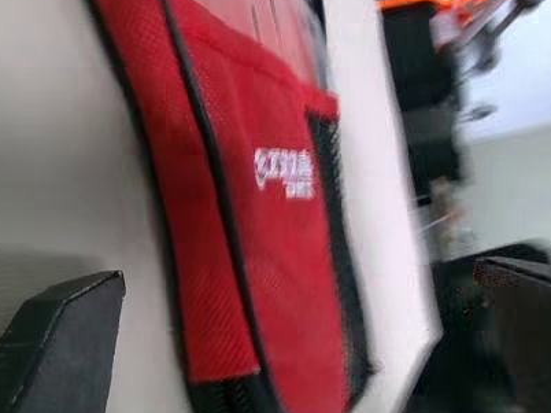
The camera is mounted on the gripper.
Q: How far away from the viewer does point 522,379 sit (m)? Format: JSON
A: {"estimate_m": 0.092}
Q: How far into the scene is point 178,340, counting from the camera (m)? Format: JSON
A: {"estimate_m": 0.131}
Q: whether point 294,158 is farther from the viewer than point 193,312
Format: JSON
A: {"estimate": true}
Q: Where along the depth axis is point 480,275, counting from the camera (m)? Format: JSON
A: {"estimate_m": 0.113}
